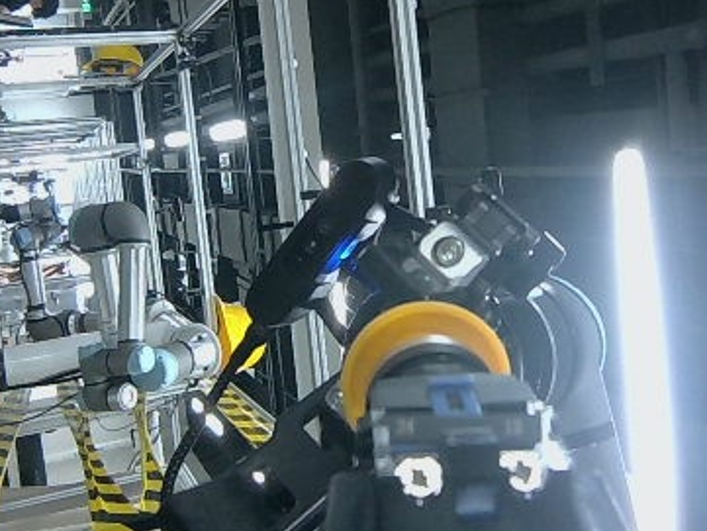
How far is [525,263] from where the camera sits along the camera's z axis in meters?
0.278

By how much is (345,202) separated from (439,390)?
0.762 feet

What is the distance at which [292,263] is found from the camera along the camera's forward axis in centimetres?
40.0

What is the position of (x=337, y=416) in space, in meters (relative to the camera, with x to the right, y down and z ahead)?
(-0.005, 0.049, 0.301)

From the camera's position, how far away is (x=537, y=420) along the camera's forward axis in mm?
143

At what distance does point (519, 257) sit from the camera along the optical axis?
0.897 feet

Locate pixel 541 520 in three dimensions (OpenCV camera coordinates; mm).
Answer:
(26, 35, 127)

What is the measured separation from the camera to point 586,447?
1.476ft

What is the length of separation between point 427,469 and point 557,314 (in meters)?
0.296

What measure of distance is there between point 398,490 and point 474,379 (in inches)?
1.28

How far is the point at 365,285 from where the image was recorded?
0.369 m

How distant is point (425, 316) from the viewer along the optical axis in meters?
0.193

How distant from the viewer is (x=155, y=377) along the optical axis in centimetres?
238.2

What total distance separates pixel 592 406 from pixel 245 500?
0.757 feet

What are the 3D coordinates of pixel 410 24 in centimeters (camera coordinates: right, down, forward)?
(8.5, -36.1, 133.8)

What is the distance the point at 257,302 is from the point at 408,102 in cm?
97.4

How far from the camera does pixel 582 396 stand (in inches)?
17.70

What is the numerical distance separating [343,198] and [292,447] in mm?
122
